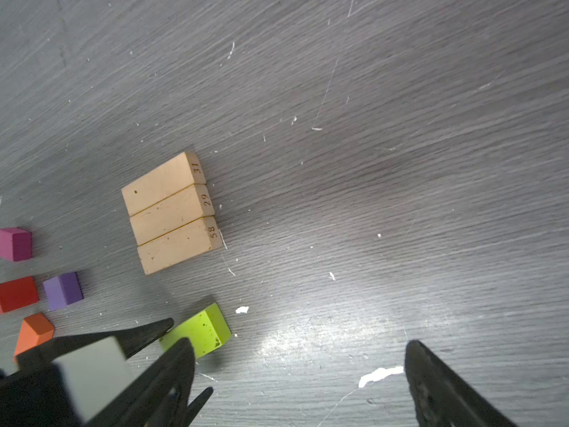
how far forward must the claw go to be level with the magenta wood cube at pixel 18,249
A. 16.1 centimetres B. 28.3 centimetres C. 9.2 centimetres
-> A
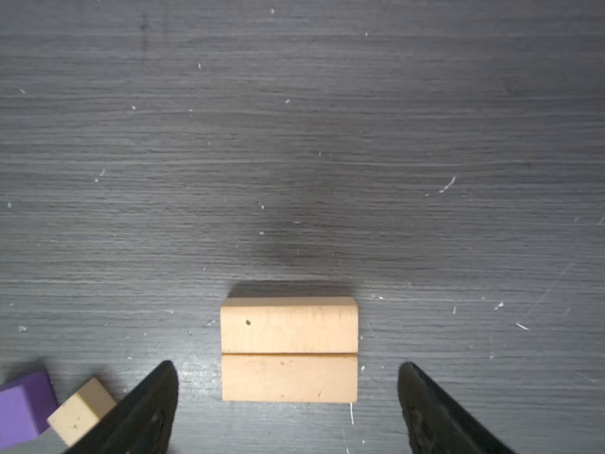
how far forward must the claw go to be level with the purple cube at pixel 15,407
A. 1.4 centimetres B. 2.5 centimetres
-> B
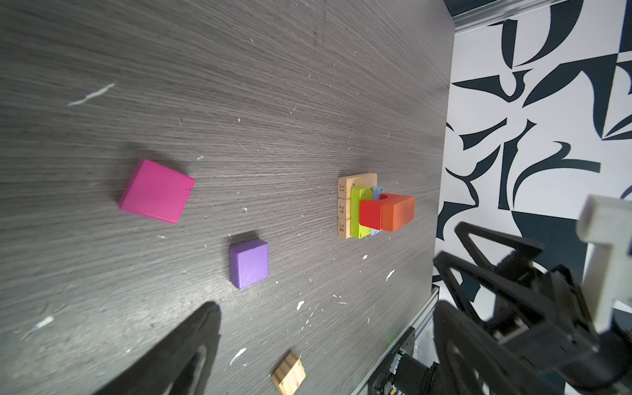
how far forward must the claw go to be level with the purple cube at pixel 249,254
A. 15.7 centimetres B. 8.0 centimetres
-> B
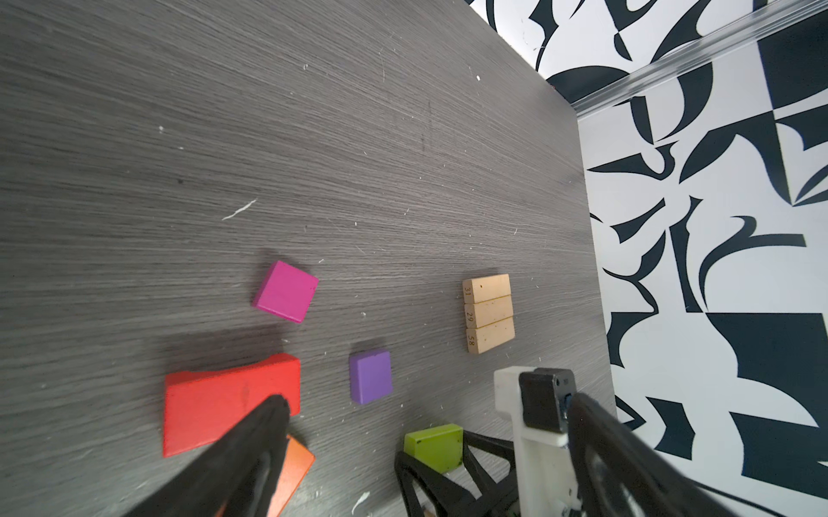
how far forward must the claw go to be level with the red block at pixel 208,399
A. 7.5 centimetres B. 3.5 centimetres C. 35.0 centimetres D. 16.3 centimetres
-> B
